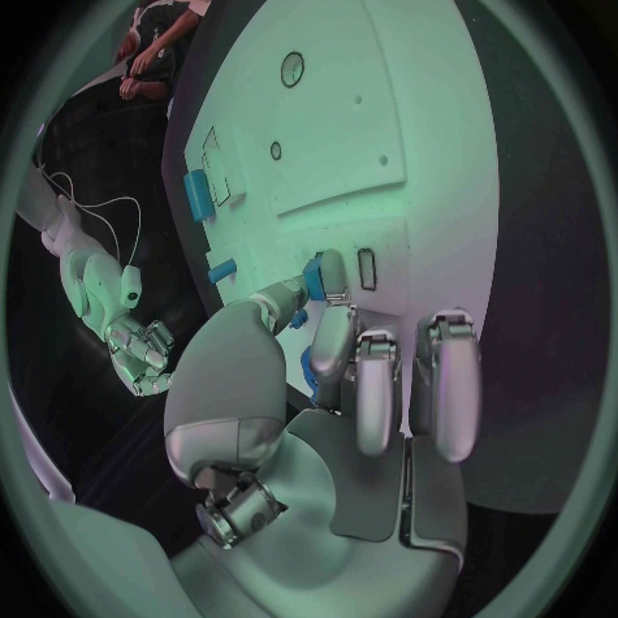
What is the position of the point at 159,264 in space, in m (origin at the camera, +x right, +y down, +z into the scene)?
(-0.801, -0.191, 0.738)

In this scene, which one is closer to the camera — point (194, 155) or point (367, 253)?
point (367, 253)

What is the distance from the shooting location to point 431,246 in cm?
8.4

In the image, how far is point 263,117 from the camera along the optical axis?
108 millimetres

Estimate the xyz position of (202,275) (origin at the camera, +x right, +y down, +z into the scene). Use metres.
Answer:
(-0.294, -0.075, 0.435)

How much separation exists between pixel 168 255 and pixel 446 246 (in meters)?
1.071

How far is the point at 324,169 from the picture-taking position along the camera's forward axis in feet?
0.325

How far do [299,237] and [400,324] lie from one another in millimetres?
93

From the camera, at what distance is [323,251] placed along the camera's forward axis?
128 mm

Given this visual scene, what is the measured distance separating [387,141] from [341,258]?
66 millimetres

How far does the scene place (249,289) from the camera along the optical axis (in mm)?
232

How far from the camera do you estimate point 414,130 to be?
0.207 feet

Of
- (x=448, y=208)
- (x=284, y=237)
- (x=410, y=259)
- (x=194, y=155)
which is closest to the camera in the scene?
(x=448, y=208)

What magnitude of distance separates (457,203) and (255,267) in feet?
0.677

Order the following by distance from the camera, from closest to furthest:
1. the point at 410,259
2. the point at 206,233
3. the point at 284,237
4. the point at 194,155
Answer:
the point at 410,259 < the point at 284,237 < the point at 194,155 < the point at 206,233

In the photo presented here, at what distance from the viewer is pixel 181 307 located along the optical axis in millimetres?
863

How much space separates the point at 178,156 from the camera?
26.4cm

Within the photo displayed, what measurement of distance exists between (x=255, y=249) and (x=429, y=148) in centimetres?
18.3

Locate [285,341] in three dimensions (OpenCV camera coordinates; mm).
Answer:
(-33, 36, 244)

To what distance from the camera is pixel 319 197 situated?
111 mm

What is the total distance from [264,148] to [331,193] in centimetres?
7.0

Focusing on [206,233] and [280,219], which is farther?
[206,233]

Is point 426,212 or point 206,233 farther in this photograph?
point 206,233
